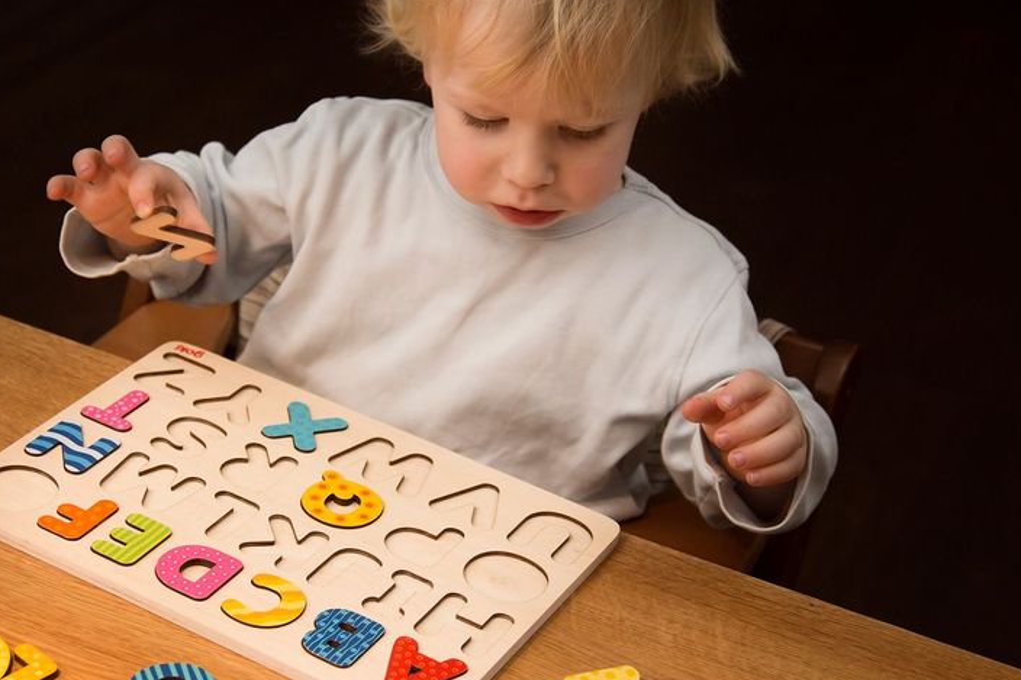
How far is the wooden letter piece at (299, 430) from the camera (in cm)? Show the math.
Endpoints: (260, 431), (348, 424)
True span ≈ 6.2 cm
Apparent span = √((348 - 260)² + (431 - 424)²) = 88 px
Focal length ≈ 1540 px
Depth = focal length × true span / apparent span = 1540 × 6.2 / 88 = 108.5 cm
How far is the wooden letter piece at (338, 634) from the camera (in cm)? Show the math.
Endpoints: (315, 617), (374, 646)
True span ≈ 3.8 cm
Apparent span = √((374 - 315)² + (646 - 617)²) = 66 px
Depth = focal length × true span / apparent span = 1540 × 3.8 / 66 = 88.7 cm
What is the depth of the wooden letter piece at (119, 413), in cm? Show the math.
Endpoints: (83, 416), (149, 395)
True span ≈ 4.9 cm
Apparent span = √((149 - 83)² + (416 - 395)²) = 69 px
Depth = focal length × true span / apparent span = 1540 × 4.9 / 69 = 109.4 cm
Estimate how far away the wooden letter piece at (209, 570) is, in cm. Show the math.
Endpoints: (153, 570), (242, 570)
True span ≈ 5.3 cm
Apparent span = 242 - 153 = 89 px
Depth = focal length × true span / apparent span = 1540 × 5.3 / 89 = 91.7 cm
